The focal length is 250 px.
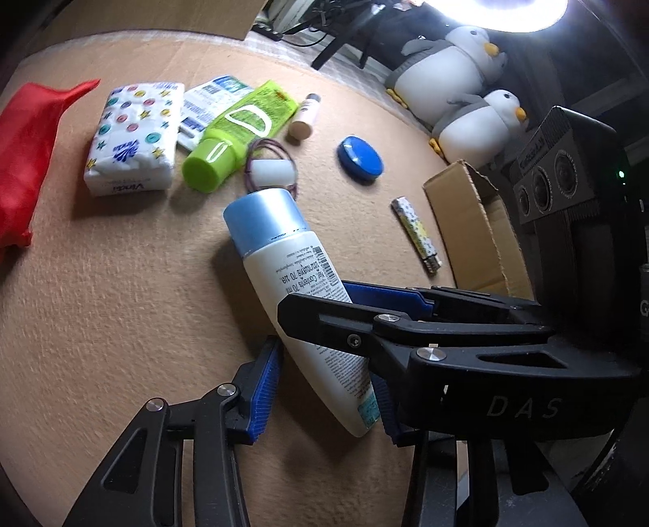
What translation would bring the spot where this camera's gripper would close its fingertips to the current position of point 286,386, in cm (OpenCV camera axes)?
(-2.3, 3.1, 0.6)

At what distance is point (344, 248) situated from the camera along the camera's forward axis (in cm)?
19.6

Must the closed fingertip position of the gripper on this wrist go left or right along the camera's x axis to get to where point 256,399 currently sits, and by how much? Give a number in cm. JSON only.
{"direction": "left", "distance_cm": 2.3}

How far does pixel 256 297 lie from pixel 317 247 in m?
0.050

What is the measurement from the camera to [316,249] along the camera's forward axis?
0.123 metres

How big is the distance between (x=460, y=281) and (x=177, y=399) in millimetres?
305

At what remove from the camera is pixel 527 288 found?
0.329 meters

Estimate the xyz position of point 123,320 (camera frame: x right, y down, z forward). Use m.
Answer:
(-0.105, 0.023, 0.097)

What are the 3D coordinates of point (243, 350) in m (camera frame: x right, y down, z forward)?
(-0.046, 0.042, 0.130)

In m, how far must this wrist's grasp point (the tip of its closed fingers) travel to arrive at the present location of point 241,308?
0.051

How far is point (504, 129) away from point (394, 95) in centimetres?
24.1

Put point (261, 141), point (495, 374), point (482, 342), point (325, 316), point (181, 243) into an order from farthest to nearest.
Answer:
point (261, 141) → point (181, 243) → point (325, 316) → point (482, 342) → point (495, 374)

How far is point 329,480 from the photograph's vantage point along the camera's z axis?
0.414ft

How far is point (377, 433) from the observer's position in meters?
0.158

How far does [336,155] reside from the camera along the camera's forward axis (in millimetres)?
230

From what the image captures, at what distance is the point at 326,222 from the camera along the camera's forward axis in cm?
19.3

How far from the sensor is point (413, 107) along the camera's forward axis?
1.397 ft

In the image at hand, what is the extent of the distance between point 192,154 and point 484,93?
583 millimetres

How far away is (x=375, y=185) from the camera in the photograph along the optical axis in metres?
0.249

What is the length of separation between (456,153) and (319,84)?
295 millimetres

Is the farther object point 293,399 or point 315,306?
point 293,399

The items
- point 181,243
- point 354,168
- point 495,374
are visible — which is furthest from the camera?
point 354,168

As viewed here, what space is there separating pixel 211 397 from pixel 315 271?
0.073m

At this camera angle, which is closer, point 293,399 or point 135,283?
point 135,283

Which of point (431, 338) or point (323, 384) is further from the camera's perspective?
point (323, 384)

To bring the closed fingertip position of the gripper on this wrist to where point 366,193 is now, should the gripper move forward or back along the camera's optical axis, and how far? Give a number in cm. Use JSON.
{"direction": "forward", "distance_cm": 10.4}

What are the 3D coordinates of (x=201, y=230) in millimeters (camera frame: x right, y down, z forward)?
(-75, -27, 136)
